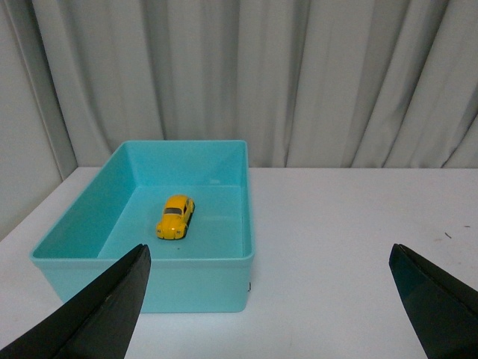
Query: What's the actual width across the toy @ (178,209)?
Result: It's about 43 mm across.
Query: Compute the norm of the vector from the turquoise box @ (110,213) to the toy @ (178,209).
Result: Approximately 120 mm.
